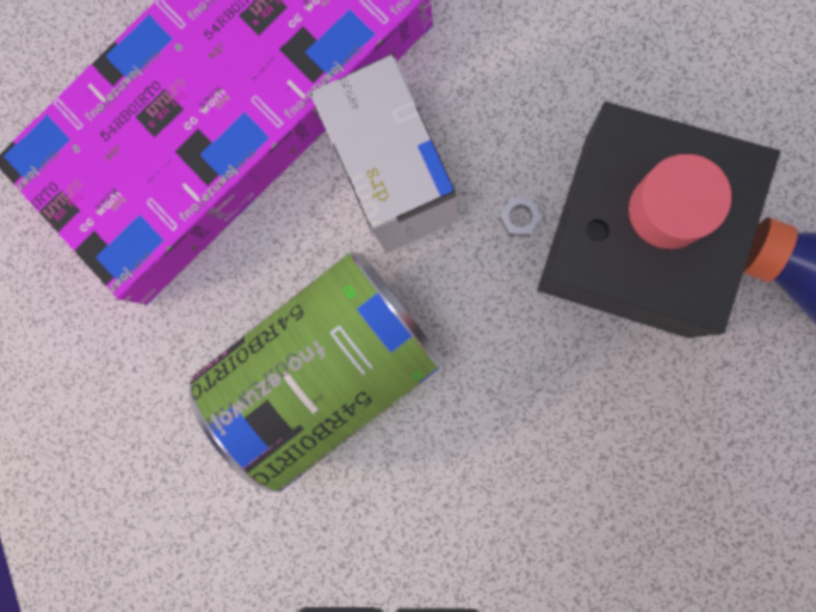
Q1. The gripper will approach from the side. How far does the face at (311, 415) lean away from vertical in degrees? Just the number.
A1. 59

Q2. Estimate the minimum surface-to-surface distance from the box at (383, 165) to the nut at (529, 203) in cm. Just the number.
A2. 2.3

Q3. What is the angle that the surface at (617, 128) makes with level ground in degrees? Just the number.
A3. 0

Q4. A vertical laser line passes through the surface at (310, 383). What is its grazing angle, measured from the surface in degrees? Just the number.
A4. 80

